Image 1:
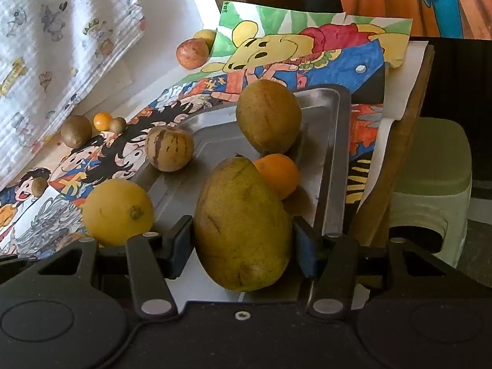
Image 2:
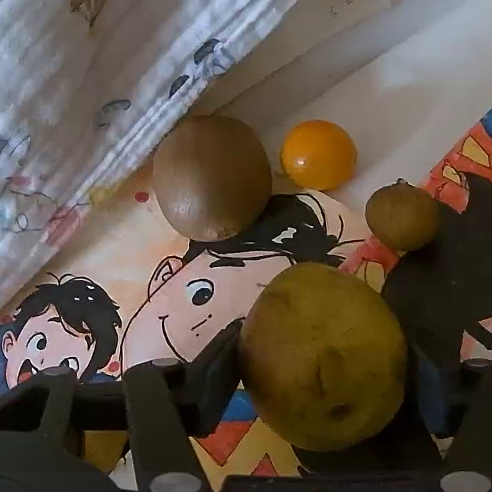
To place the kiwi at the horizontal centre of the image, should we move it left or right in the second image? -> left
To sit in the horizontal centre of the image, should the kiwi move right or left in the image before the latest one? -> right
